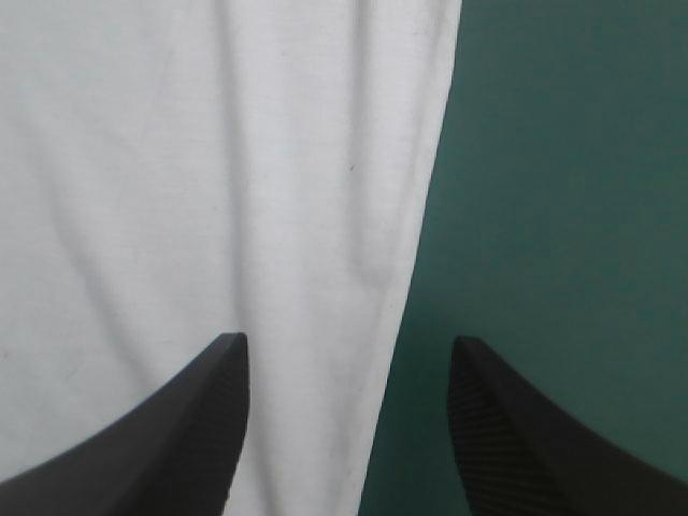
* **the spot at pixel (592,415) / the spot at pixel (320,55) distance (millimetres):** 204
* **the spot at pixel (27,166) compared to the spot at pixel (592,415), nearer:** spot at pixel (592,415)
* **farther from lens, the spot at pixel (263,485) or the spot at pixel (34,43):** spot at pixel (34,43)
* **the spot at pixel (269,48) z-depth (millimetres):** 265
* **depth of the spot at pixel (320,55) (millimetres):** 257
